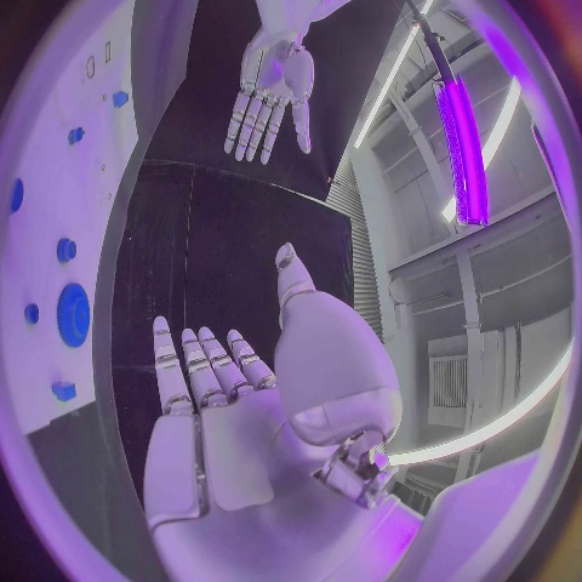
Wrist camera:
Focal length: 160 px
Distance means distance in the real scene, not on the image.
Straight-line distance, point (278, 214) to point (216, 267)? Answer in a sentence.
distance from point (278, 214) to point (216, 267) is roughly 37.6 cm
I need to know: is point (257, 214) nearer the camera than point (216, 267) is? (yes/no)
No
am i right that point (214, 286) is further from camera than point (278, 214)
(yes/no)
No
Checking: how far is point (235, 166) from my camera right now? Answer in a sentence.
The camera sees point (235, 166) at a depth of 68.4 cm.
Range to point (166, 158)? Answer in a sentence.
The distance from the camera to point (166, 158) is 51.7 cm.
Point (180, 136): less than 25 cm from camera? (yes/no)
No
